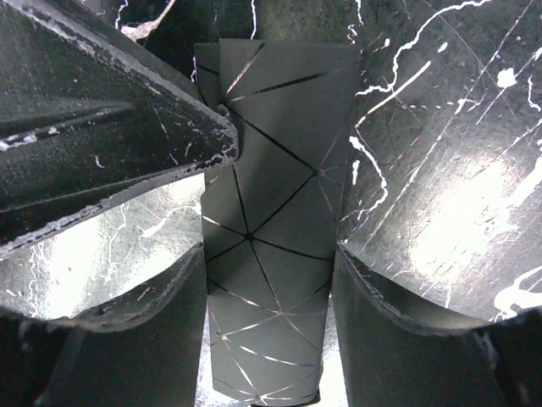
From the flat black case at pixel 271,213 to the spot at pixel 490,46 it is 0.100 m.
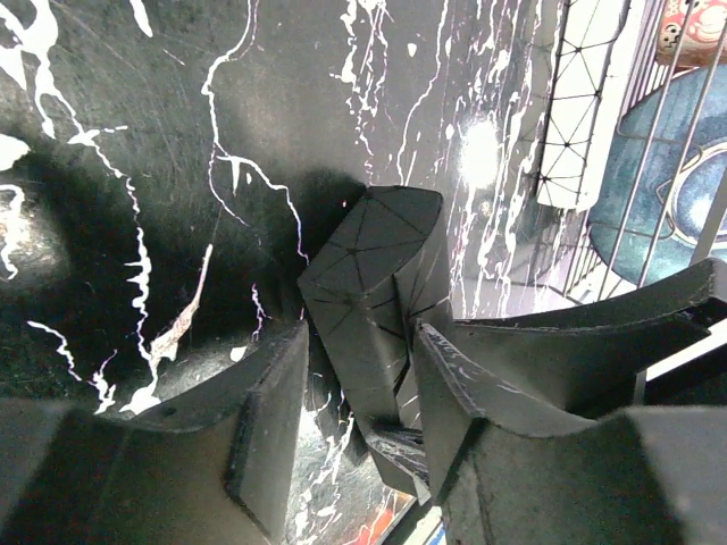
From the case at pixel 375,274 to the spot at pixel 674,162 it is 0.359 m.
